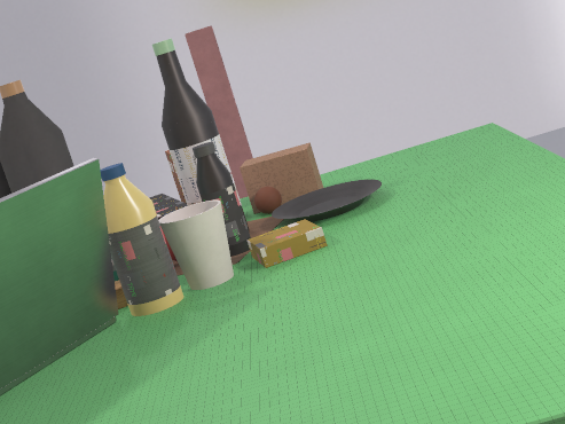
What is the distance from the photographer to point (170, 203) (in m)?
1.56

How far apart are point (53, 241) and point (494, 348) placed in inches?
20.27

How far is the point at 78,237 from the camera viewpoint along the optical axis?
1.12 m

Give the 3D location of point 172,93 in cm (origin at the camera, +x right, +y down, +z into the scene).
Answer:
(-15.6, -16.8, 140.6)

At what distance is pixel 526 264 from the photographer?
3.193ft

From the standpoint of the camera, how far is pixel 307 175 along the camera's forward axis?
1550 millimetres

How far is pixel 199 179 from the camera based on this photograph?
133.4 cm

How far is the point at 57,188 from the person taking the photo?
108.3 centimetres

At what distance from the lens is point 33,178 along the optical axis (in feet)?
4.10

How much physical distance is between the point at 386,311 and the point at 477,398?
0.24 metres

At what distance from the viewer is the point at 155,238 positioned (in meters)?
1.19

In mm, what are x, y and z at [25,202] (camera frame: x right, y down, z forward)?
(-272, -10, 1045)

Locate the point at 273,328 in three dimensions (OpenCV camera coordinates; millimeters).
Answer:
(-9, 117, 1009)

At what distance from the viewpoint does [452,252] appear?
3.537 ft
